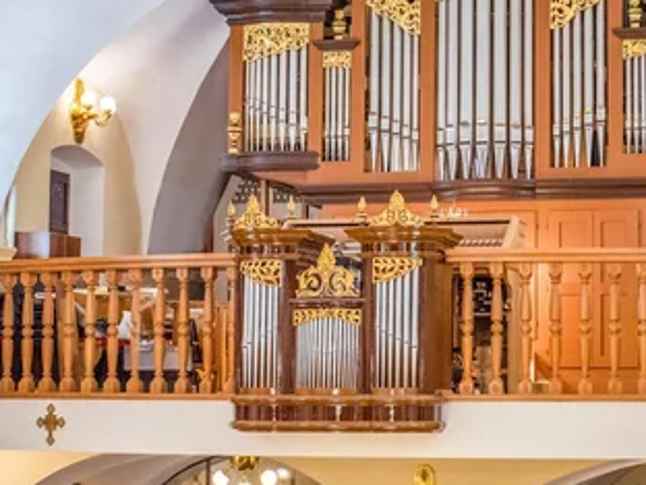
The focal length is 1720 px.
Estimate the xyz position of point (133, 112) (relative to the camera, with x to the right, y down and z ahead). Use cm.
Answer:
(-173, -119, 1606)

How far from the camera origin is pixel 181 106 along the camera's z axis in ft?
52.8

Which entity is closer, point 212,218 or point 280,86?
point 280,86

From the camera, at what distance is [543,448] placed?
34.7 ft

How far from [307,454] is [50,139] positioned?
4.91 m

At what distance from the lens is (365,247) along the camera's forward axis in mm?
10710

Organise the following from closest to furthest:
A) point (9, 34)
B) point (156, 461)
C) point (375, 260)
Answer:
point (375, 260) < point (9, 34) < point (156, 461)

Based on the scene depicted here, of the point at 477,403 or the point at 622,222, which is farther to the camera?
the point at 622,222

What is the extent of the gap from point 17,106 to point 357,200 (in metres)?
2.72

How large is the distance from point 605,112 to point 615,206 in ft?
2.40

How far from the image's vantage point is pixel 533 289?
10688 millimetres

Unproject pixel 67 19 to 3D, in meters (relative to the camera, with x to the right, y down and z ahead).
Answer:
(-1.90, -1.67, 13.15)

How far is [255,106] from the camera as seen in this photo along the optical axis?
46.0 feet

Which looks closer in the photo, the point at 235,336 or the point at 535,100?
the point at 235,336

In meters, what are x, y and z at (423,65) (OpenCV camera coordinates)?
(0.80, -1.41, 13.71)

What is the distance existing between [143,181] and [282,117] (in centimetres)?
263

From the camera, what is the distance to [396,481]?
13.8 meters

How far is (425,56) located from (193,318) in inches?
128

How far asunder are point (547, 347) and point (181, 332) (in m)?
2.87

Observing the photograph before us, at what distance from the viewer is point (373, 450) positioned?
10.9 meters

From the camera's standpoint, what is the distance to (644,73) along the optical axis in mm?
13236

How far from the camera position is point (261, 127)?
13.9m

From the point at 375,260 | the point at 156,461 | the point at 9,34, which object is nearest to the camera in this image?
the point at 375,260
